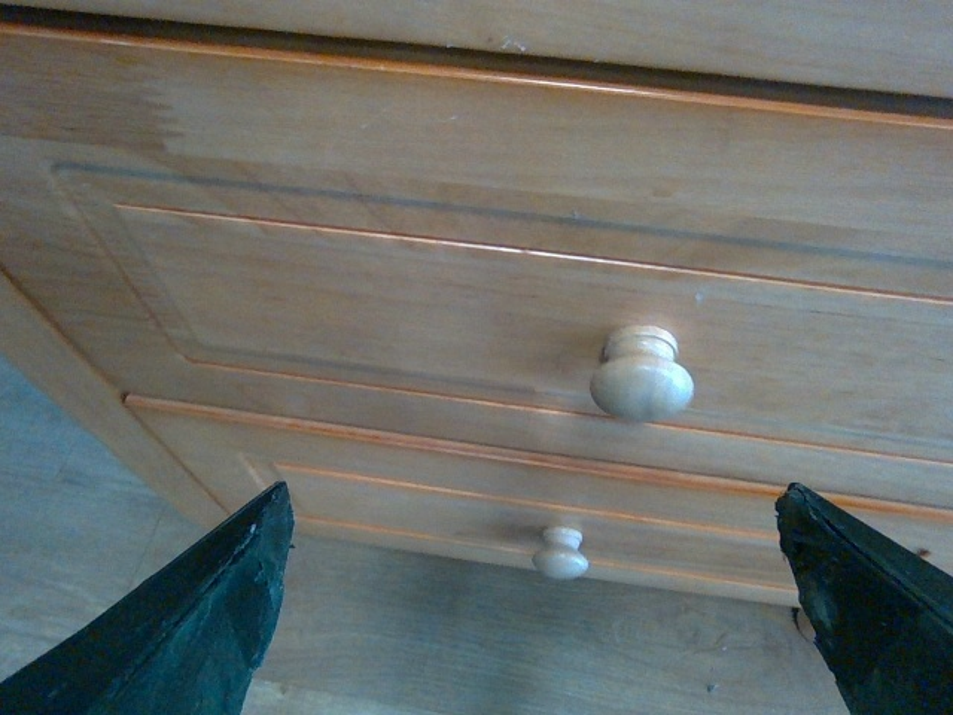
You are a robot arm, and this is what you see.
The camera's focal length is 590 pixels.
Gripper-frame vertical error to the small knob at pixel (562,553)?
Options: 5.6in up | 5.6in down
5.6in down

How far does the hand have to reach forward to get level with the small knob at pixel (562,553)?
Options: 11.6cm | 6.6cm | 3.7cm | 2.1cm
11.6cm

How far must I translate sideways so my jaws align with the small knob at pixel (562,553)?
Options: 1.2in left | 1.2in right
1.2in right

